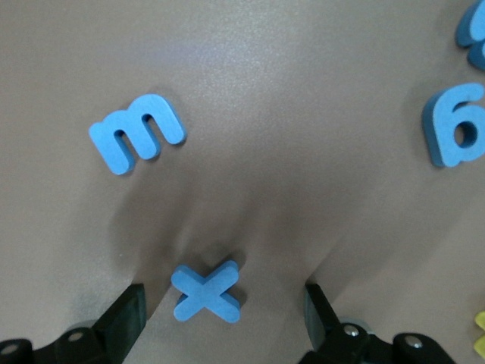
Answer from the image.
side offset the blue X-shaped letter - left by 0.3 inches
